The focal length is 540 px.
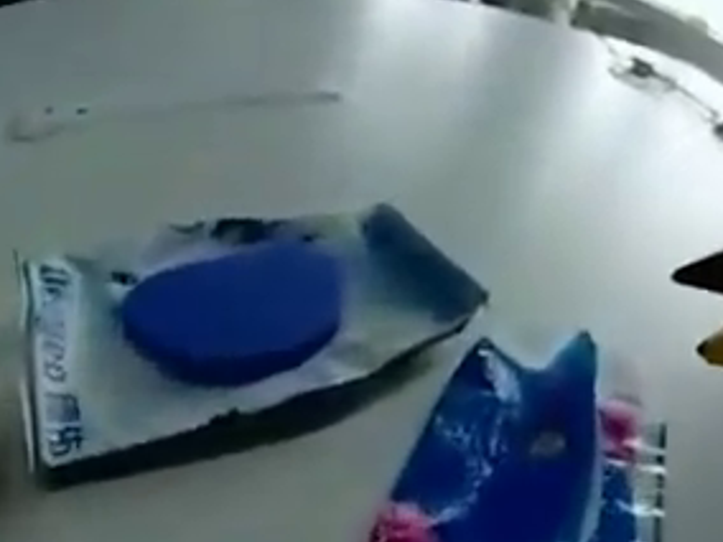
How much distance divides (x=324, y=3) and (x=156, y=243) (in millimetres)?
682

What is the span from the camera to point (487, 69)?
2.241 feet

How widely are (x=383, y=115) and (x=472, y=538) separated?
38.2 cm

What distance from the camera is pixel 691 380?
267 millimetres

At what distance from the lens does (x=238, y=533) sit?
172 mm

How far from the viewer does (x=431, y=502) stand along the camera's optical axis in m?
0.184

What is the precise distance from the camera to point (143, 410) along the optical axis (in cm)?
19.8

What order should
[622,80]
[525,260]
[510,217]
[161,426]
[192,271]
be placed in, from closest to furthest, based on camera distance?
[161,426] < [192,271] < [525,260] < [510,217] < [622,80]

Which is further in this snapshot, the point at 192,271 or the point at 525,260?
the point at 525,260

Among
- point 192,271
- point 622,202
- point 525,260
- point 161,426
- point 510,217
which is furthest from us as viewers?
point 622,202

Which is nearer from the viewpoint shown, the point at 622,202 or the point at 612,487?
the point at 612,487

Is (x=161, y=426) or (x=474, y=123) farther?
(x=474, y=123)

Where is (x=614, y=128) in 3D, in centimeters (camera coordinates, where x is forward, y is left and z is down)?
(61.7, -30.7, -19.0)

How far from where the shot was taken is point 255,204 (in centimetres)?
33.1

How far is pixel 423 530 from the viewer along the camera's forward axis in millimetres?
172

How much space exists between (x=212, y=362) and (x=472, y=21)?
921 mm

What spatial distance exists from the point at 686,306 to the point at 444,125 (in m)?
0.269

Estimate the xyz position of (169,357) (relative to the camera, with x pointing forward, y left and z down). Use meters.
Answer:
(0.217, 0.083, 0.032)

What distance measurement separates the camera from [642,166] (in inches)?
20.85

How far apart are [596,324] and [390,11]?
754 millimetres

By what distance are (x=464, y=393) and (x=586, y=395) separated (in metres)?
0.053

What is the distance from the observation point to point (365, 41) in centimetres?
66.5

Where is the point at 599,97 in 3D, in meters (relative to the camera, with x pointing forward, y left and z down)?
(0.721, -0.332, -0.268)
